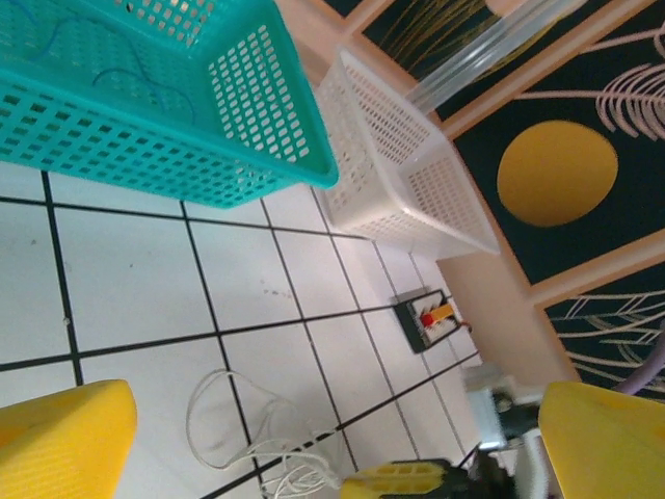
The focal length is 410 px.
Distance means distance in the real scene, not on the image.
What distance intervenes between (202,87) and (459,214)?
47.1cm

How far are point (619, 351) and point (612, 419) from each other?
0.684m

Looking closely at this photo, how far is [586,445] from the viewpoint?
80mm

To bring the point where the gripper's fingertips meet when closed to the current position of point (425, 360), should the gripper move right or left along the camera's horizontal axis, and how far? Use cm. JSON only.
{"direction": "right", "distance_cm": 12.1}

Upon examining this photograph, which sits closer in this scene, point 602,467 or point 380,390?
point 602,467

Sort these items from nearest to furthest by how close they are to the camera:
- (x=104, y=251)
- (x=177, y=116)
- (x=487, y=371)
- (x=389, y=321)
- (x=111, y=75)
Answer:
(x=487, y=371) < (x=104, y=251) < (x=111, y=75) < (x=177, y=116) < (x=389, y=321)

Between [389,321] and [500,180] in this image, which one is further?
[500,180]

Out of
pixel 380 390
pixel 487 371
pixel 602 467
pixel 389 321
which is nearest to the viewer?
pixel 602 467

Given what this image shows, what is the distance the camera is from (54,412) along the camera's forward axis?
74 millimetres

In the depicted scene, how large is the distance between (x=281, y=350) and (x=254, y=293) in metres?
0.054

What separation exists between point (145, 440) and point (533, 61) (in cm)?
79.1

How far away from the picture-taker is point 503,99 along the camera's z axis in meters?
0.736

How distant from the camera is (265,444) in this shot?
0.295 meters

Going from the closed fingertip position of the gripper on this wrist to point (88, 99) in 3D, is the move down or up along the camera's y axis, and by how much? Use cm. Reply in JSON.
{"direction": "up", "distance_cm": 10.4}

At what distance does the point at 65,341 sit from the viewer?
0.230 m

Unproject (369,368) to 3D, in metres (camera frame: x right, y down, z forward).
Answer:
(0.041, 0.123, 0.433)

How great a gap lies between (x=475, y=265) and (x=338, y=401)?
1.555 feet

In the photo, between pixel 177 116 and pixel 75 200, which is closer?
pixel 75 200

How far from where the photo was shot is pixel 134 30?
0.393 meters

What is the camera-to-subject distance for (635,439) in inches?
2.66

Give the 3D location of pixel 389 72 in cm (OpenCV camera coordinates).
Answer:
(10.4, -32.0, 73.0)

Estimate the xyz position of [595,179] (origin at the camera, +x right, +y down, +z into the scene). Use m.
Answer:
(0.422, -0.115, 0.648)

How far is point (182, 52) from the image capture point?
42.9cm

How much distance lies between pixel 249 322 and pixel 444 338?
0.324 m

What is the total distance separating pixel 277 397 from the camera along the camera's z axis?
0.324 metres

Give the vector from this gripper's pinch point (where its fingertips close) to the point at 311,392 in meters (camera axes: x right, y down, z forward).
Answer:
(-0.018, 0.087, 0.260)

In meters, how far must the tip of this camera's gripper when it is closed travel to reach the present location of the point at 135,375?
0.202
